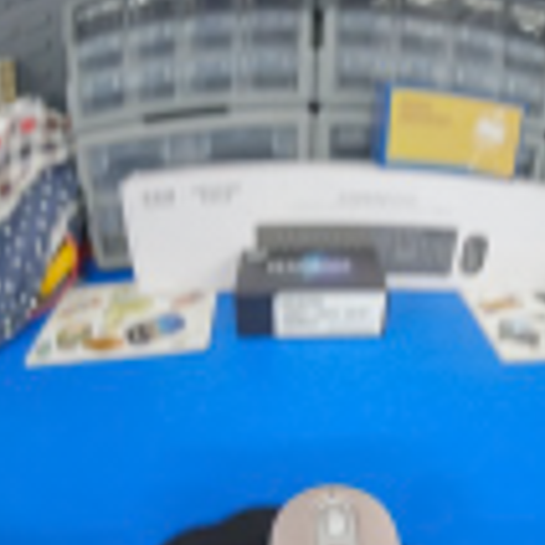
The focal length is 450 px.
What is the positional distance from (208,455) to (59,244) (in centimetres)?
35.5

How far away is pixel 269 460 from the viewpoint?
0.306 m

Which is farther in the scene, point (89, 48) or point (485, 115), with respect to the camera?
point (89, 48)

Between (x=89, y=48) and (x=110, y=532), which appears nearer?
(x=110, y=532)

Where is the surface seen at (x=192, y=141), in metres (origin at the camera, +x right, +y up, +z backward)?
(-0.095, 0.158, -0.510)

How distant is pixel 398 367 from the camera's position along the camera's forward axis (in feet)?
1.285

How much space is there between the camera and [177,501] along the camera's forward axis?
0.277m

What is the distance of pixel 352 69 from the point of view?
465 millimetres

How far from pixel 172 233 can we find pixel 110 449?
24.8 centimetres

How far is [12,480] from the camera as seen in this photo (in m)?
0.295

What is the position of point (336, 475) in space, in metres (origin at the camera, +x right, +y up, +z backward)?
(0.044, -0.141, -0.290)

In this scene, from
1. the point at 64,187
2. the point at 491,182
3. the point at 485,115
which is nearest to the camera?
the point at 485,115

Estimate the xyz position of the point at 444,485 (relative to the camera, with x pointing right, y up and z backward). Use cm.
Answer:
(12.0, -14.6, -27.2)

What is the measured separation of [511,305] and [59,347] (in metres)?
0.518

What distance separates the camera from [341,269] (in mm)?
447

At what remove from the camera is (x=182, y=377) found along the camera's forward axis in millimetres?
396

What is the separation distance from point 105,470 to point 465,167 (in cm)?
44.4

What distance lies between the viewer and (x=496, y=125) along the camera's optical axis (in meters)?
0.418

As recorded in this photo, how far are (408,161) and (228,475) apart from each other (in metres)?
0.345

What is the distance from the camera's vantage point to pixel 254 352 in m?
0.422

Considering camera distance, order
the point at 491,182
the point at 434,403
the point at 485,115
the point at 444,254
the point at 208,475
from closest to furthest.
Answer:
the point at 208,475
the point at 434,403
the point at 485,115
the point at 491,182
the point at 444,254

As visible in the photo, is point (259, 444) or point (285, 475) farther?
point (259, 444)

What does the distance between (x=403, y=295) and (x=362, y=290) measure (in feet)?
0.359
